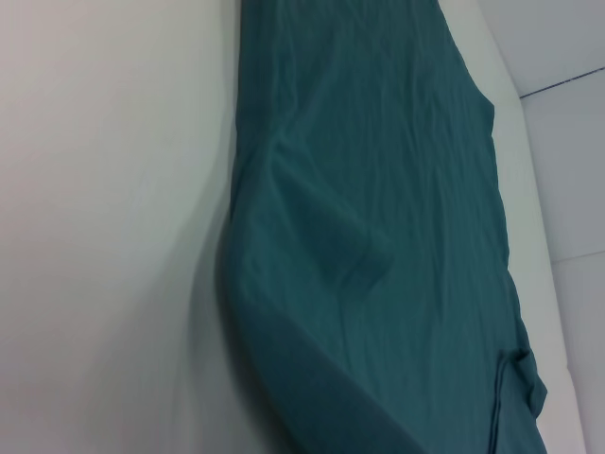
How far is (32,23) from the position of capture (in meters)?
0.177

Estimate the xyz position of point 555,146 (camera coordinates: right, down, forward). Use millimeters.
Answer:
(481, -157, 1078)

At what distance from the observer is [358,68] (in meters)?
0.408

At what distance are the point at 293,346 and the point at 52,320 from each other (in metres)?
0.108

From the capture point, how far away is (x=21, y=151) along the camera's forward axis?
16.2 centimetres

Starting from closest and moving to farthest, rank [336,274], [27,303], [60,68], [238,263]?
[27,303] < [60,68] < [238,263] < [336,274]

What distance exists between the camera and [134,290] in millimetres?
184

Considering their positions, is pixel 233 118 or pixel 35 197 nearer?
pixel 35 197

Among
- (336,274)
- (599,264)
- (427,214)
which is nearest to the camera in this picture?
(336,274)

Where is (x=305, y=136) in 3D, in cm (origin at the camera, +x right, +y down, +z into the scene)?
(0.5, -5.0, 30.4)

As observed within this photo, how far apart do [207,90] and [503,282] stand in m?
0.466

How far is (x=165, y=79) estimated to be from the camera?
0.225m

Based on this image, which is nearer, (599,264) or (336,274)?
(336,274)

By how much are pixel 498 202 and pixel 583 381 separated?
1.240 ft

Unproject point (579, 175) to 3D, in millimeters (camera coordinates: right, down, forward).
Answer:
(501, -98, 1027)

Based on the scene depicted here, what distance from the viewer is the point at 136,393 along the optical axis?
17.5 centimetres

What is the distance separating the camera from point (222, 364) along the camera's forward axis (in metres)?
0.211

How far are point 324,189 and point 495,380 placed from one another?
29.7cm

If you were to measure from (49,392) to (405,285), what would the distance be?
26.6 centimetres

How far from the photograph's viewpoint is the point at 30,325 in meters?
0.152

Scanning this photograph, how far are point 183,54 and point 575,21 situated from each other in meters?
0.969

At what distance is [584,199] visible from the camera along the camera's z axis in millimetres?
1004

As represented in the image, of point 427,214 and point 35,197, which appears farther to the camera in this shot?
point 427,214
